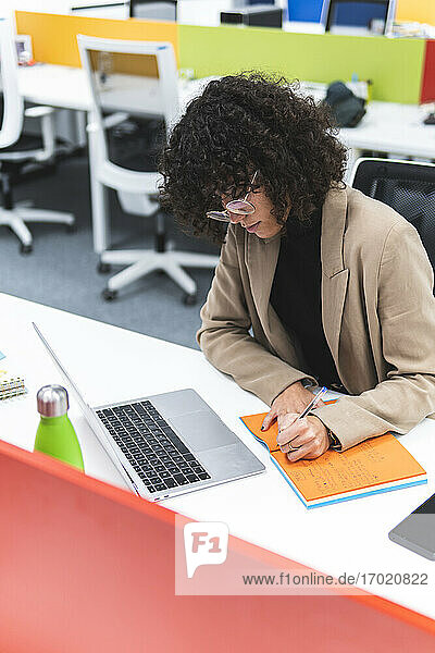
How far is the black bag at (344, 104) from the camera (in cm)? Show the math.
Endpoints: (326, 91), (361, 120)
Real size ≈ 18.3 cm
Apparent size = √((361 − 326)² + (120 − 91)²) = 45 px
Focal length ≈ 780 px
Depth = focal length × real size / apparent size = 780 × 18.3 / 45 = 317.2 cm
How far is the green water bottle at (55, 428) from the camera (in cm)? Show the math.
Endpoints: (56, 384), (75, 468)
Real size ≈ 10.9 cm
Apparent size = √((75 − 56)² + (468 − 384)²) = 86 px
Depth = focal length × real size / apparent size = 780 × 10.9 / 86 = 98.9 cm
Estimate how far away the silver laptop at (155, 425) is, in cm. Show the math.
Endpoints: (34, 322), (190, 493)
Real size ≈ 35.1 cm
Apparent size = √((190 − 34)² + (493 − 322)²) = 231 px
Depth = focal length × real size / apparent size = 780 × 35.1 / 231 = 118.5 cm
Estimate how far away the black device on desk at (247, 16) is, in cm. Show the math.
Endpoints: (220, 13), (283, 17)
Real size ≈ 33.5 cm
Apparent size = √((283 − 220)² + (17 − 13)²) = 63 px
Depth = focal length × real size / apparent size = 780 × 33.5 / 63 = 414.8 cm
